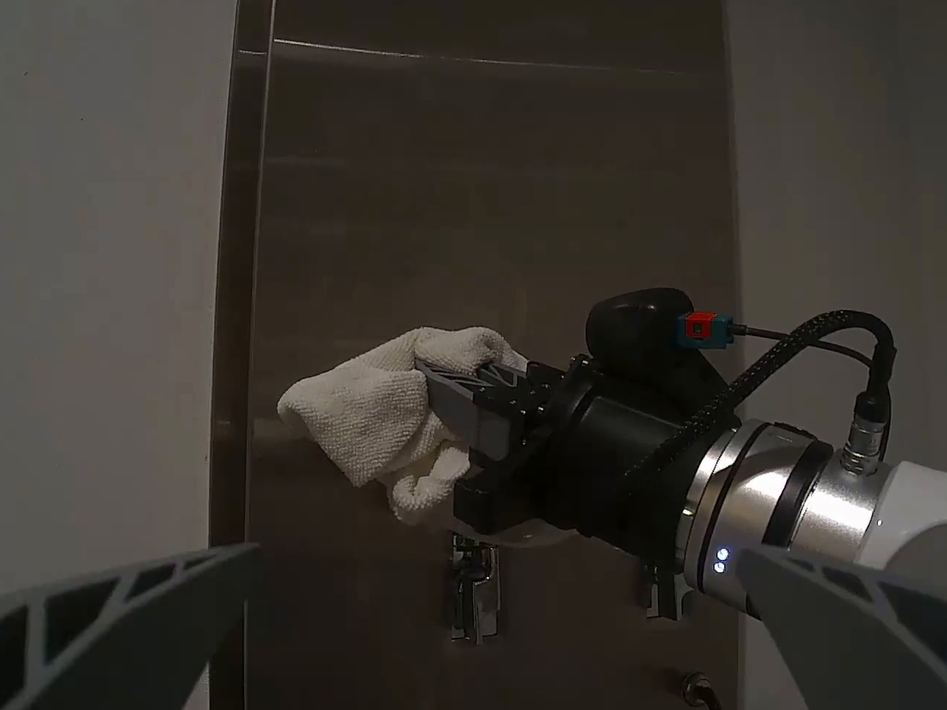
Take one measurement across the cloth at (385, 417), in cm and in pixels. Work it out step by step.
Real size ≈ 9.2 cm
Edges: (355, 485), (427, 328)
Size in the image = √((427 - 355)² + (485 - 328)²) = 173 px
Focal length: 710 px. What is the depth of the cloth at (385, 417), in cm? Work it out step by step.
Depth = focal length · real size / size in the image = 710 · 9.2 / 173 = 37.8 cm
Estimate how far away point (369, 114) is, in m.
0.39
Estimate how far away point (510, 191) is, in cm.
42.1
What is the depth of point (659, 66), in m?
0.47
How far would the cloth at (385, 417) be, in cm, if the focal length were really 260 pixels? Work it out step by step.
Depth = focal length · real size / size in the image = 260 · 9.2 / 173 = 13.8 cm
